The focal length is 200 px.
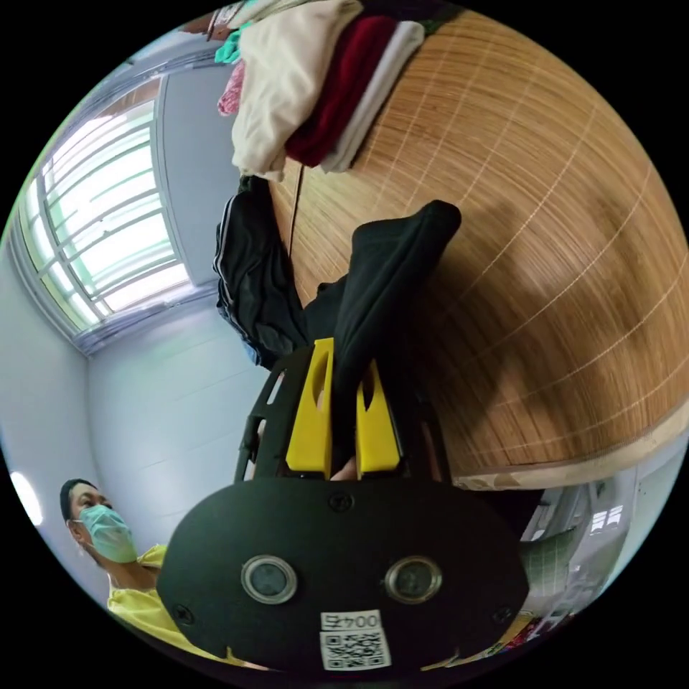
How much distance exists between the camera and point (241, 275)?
0.610 m

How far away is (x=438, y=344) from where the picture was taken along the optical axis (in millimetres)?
251

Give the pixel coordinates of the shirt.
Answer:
(380, 286)

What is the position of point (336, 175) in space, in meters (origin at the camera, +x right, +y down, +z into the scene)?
(-0.019, -0.308, 0.276)

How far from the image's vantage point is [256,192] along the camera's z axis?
53.0 centimetres

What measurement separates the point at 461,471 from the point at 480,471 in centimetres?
4.3

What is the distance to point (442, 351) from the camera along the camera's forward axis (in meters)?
0.248

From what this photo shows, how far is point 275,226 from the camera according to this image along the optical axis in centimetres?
57.9

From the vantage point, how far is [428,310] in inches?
9.64

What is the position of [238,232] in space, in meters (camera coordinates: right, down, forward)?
(-0.362, -0.389, 0.542)

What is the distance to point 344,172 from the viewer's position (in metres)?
0.259

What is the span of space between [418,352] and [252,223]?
2.116 ft

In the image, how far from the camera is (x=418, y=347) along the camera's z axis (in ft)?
0.925
